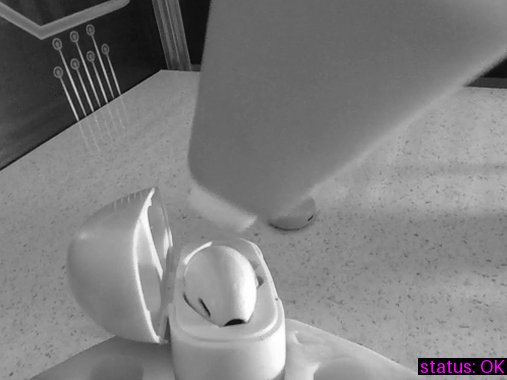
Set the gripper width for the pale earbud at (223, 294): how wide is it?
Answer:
1.5 centimeters.
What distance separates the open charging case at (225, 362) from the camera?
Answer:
6.0 centimeters.
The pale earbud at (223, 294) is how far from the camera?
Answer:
6.6 centimeters.
